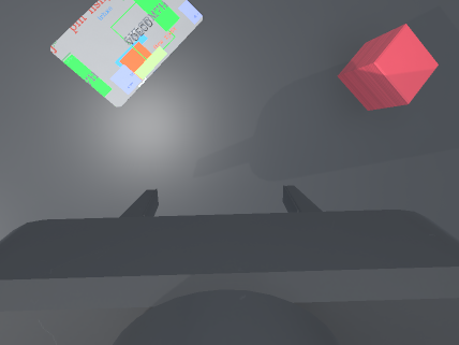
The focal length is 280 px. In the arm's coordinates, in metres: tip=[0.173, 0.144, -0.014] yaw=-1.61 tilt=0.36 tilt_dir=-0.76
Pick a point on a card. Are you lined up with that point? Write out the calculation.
Card: pixel (128, 33)
Spot straight below the gripper: (209, 187)
Error right in the picture: about -0.050 m
Error up in the picture: about 0.103 m
Picture right, in the arm's axes = (cos(yaw), sin(yaw)) = (cos(-1.61), sin(-1.61)) = (-0.039, -0.999)
Picture up, in the arm's axes = (-sin(yaw), cos(yaw)) = (0.999, -0.039)
Move = error right * picture right + error up * picture up = -0.050 * (-0.039, -0.999) + 0.103 * (0.999, -0.039) = (0.105, 0.046) m
Target = tip + move = (0.173, 0.144) + (0.105, 0.046) = (0.278, 0.190) m
Distance to move = sqrt(0.105^2 + 0.046^2) = 0.115 m
Lined up (within 0.02 m)? 0.115 >= 0.02, so no
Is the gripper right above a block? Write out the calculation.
Block: pixel (388, 70)
Spot straight below the gripper: (209, 187)
Error right in the picture: about 0.116 m
Error up in the picture: about 0.075 m
Picture right, in the arm's axes = (cos(yaw), sin(yaw)) = (cos(-1.61), sin(-1.61)) = (-0.039, -0.999)
Picture up, in the arm's axes = (-sin(yaw), cos(yaw)) = (0.999, -0.039)
Move = error right * picture right + error up * picture up = 0.116 * (-0.039, -0.999) + 0.075 * (0.999, -0.039) = (0.070, -0.119) m
Target = tip + move = (0.173, 0.144) + (0.070, -0.119) = (0.243, 0.025) m
Distance to move = sqrt(0.070^2 + (-0.119)^2) = 0.138 m
Lined up (within 0.02 m)? 0.138 >= 0.02, so no
